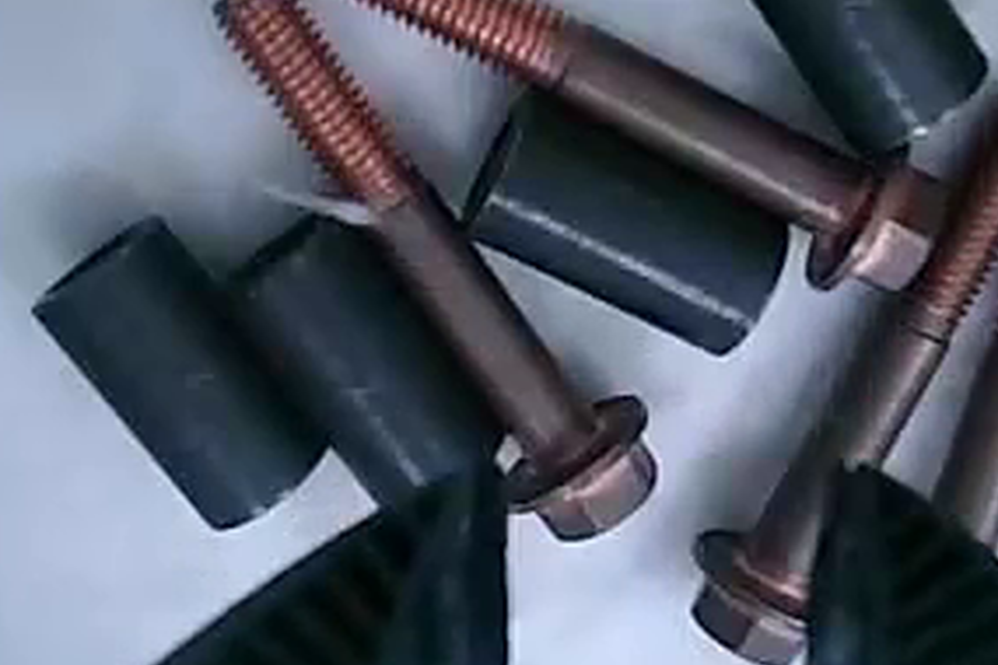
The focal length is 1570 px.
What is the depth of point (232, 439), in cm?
18.0
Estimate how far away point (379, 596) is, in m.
0.117
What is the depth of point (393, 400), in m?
0.179
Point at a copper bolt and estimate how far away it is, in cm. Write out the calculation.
Pixel: (583, 474)
Edges: (307, 11), (618, 519)
Span in the image = sqrt((618 - 307)^2 + (519 - 11)^2) = 596 px
Real span ≈ 6.8 cm
Distance from the camera = focal length * real span / span in the image = 1570 * 6.8 / 596 = 17.9 cm
